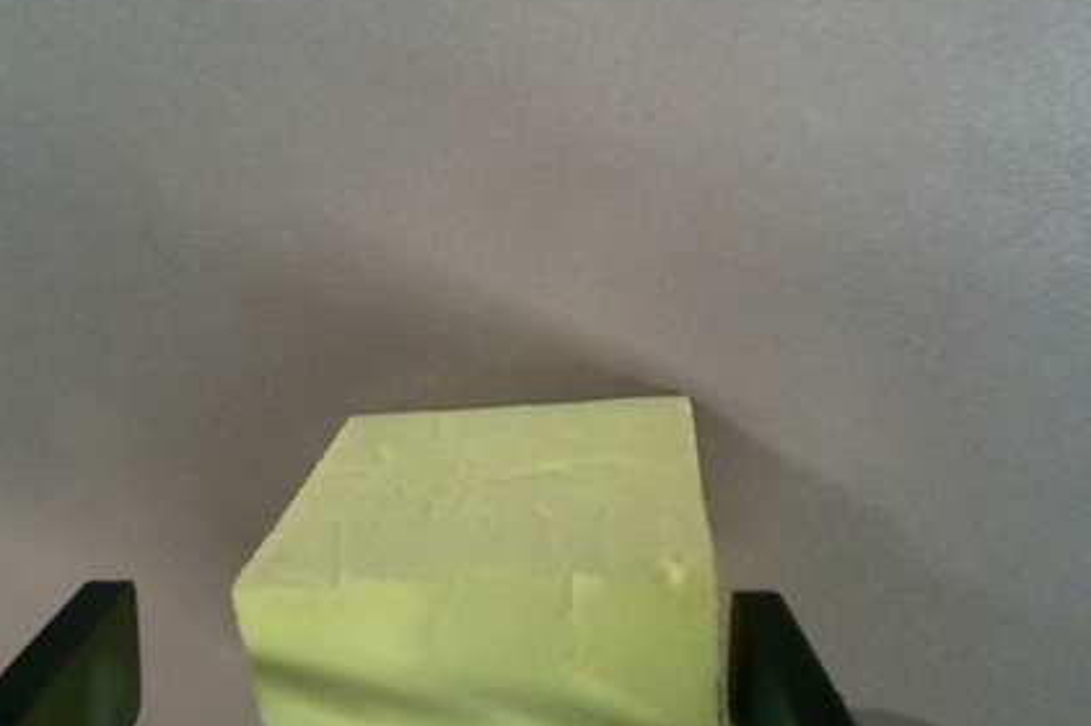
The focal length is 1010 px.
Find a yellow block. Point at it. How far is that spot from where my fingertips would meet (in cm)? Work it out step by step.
Where the fingertips would meet: pixel (435, 642), depth ~ 16.4 cm
Yellow block: pixel (475, 608), depth ~ 12.6 cm
Ahead = object depth - fingertip depth = 12.6 - 16.4 = -3.8 cm
Right of the fingertips ~ 0.8 cm
Down from the fingertips ~ -1.9 cm
Distance = sqrt(ahead**2 + right**2 + down**2) = sqrt((-3.8)**2 + 0.8**2 + (-1.9)**2) = 4.3 cm
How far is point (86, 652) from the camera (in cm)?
13.2
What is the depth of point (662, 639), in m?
0.123
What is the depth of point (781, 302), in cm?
17.2
